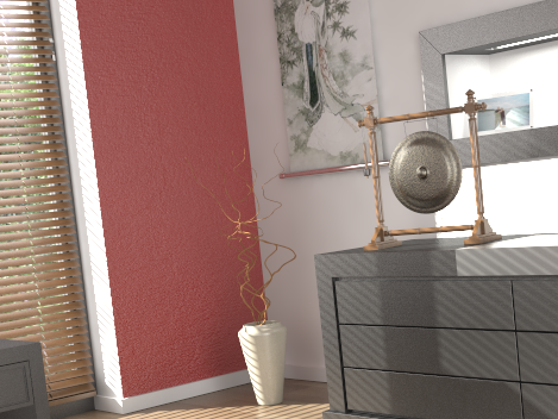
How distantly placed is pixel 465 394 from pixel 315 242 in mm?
1444

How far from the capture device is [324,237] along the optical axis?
4474mm

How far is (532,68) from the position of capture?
3.90 meters

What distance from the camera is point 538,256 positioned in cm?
295

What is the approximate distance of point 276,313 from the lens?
15.6 feet

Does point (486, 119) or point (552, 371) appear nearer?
point (552, 371)

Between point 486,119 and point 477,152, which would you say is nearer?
point 477,152

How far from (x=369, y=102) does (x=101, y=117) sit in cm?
109

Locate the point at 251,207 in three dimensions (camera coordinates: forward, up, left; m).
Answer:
(4.80, 0.01, 0.12)

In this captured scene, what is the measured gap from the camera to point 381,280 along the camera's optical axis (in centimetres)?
347

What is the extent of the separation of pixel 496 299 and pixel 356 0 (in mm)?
1576

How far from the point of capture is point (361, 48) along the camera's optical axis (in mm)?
4187

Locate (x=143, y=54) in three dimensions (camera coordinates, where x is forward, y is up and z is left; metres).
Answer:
(4.48, 0.65, 0.57)

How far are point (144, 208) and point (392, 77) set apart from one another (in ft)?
3.83

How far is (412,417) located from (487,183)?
917 mm

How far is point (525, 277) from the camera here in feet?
9.91

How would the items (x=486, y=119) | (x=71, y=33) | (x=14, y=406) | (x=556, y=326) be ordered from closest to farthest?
(x=556, y=326) < (x=14, y=406) < (x=486, y=119) < (x=71, y=33)

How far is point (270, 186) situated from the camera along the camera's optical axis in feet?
15.5

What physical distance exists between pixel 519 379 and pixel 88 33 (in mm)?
2285

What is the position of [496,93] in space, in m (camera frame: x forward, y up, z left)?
(3.86, 0.42, -0.79)

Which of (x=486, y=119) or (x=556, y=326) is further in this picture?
(x=486, y=119)

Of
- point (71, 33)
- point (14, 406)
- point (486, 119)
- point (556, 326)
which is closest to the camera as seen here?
point (556, 326)

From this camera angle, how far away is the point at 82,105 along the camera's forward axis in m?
4.33
